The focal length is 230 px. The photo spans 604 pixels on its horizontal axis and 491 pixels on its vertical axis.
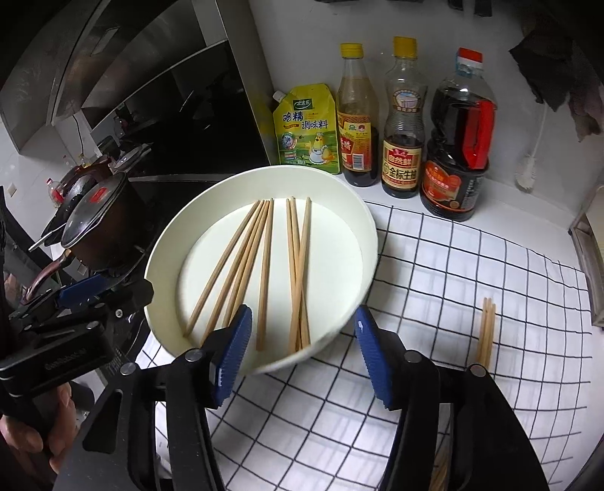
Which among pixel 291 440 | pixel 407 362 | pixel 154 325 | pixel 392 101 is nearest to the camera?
pixel 407 362

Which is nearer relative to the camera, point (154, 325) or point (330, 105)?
point (154, 325)

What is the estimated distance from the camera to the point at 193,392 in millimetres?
57

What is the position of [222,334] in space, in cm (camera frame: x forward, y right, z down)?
(9.3, -3.5, 3.3)

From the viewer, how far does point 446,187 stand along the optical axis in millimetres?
271

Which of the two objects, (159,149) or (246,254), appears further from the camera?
(159,149)

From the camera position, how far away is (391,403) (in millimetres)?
62

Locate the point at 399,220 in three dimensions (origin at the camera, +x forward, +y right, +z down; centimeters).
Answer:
(30.5, 13.5, -5.2)

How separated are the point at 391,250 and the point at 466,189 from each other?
0.143m

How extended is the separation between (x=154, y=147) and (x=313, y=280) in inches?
23.68

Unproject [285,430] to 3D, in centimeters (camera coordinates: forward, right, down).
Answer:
(19.5, -1.9, 18.1)

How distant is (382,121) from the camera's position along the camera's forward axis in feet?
0.973

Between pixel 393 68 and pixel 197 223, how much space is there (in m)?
0.368

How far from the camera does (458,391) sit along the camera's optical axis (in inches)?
2.27

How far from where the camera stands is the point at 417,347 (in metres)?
0.221

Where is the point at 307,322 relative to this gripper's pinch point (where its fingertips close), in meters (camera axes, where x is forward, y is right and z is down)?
(0.110, 0.003, 0.031)

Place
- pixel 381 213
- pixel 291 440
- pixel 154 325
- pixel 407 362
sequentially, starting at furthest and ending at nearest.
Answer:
pixel 381 213, pixel 154 325, pixel 291 440, pixel 407 362

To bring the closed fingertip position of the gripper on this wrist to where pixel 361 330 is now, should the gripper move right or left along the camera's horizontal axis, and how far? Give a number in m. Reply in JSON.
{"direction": "right", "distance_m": 0.027}

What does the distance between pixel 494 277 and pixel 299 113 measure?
418 mm

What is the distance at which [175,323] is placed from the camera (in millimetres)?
260

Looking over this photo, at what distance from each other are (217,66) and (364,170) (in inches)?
12.14

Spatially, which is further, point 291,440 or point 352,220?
point 352,220

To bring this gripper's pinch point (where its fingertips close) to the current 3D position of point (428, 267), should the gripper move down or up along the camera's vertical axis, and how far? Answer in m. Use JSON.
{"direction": "up", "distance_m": 0.023}

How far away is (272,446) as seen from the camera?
0.184 metres

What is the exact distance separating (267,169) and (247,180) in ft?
0.127

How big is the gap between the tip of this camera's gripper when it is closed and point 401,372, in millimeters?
70

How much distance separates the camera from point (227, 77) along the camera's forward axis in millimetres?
280
